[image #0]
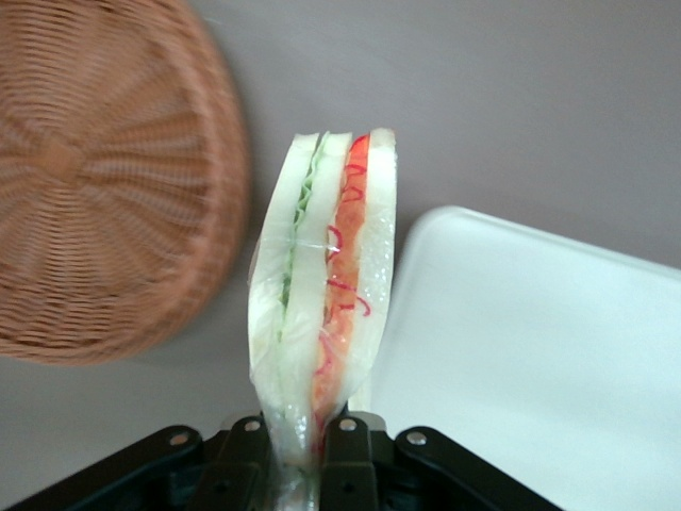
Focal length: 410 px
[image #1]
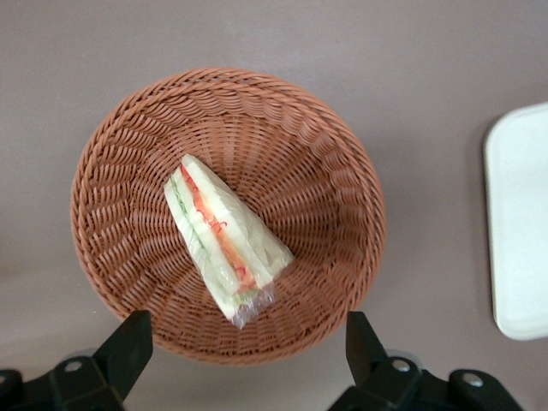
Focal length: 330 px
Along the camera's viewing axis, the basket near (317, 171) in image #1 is 13 inches out.
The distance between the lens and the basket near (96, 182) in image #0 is 12 inches.
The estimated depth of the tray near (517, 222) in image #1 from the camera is 14 inches.
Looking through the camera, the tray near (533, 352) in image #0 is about 14 inches away.
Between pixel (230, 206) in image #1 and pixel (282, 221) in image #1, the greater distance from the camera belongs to pixel (282, 221) in image #1.
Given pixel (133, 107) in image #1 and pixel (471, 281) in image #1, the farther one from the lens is pixel (471, 281) in image #1.
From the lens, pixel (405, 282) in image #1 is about 15 inches away.
